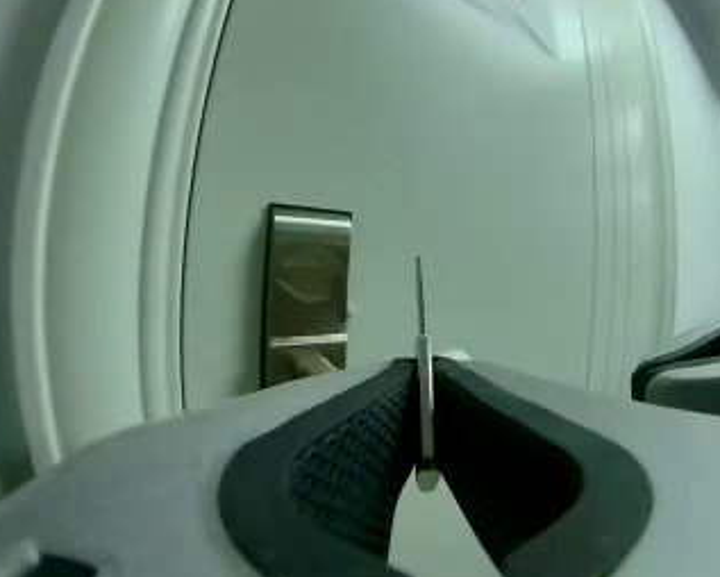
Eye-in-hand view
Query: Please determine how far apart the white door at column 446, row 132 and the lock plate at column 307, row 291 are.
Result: Roughly 21.3 centimeters.
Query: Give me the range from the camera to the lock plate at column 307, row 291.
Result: Roughly 27.6 centimeters.
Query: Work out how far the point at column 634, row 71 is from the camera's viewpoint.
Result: Roughly 53.0 centimeters.
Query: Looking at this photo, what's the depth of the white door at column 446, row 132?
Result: Roughly 32.1 centimeters.
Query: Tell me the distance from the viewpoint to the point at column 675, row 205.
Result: Roughly 64.4 centimeters.
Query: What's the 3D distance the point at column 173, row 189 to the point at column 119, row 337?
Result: Roughly 10.6 centimeters.
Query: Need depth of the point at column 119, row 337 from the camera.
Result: Roughly 21.8 centimeters.
